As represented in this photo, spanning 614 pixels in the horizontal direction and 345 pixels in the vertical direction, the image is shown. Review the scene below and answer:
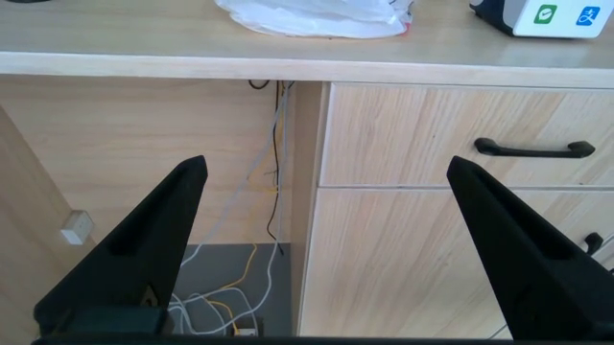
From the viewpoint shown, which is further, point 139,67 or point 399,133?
point 399,133

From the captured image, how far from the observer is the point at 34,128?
0.834 metres

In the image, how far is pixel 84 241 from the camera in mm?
1090

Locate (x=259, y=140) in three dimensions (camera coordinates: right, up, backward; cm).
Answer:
(-13.2, 10.6, -88.7)

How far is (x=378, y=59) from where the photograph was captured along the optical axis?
0.882 feet

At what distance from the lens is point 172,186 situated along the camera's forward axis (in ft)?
0.347

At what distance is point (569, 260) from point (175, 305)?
3.772ft

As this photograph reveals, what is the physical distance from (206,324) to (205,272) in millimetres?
174

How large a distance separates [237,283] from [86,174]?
57.8 centimetres

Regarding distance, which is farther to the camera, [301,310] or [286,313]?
[286,313]

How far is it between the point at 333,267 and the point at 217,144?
55.2 centimetres

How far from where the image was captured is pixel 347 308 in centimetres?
58.0

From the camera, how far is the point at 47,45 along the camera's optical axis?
0.849ft

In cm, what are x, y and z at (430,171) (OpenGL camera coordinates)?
(13.8, 0.8, -35.6)

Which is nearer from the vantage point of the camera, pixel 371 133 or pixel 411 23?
pixel 371 133

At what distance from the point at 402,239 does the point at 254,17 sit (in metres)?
0.331

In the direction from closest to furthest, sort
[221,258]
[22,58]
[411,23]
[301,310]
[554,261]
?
[554,261] → [22,58] → [411,23] → [301,310] → [221,258]

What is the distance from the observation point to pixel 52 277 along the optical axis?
0.960 metres

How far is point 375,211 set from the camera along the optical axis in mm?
397

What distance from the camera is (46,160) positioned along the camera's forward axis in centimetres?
90.1

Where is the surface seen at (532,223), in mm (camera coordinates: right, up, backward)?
(66, -13, -93)

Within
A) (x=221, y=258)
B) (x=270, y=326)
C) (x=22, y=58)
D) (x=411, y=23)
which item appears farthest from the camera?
(x=221, y=258)

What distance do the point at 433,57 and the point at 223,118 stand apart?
0.650 m
